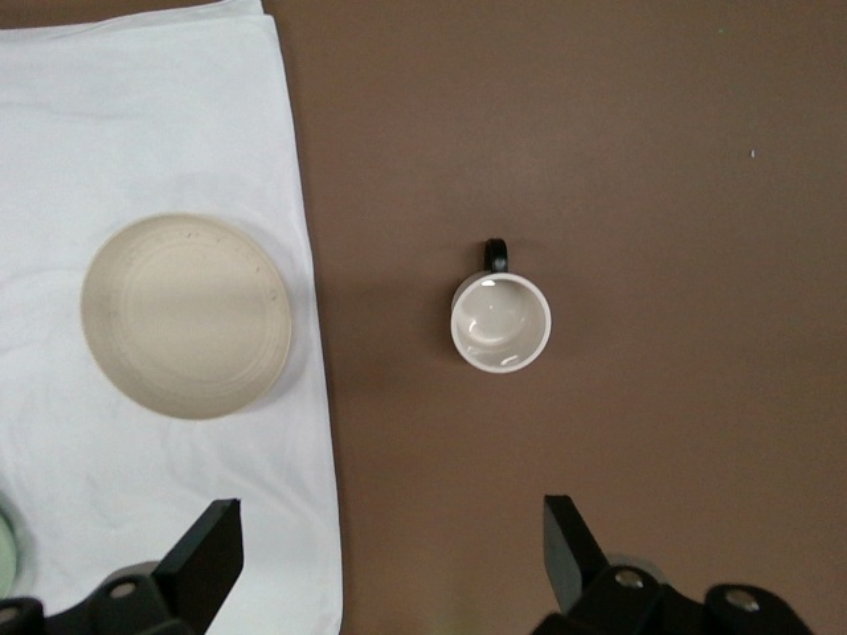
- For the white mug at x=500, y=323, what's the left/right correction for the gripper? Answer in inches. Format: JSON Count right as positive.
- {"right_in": 3.8}
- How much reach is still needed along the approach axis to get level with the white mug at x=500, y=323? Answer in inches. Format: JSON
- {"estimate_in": 16.1}
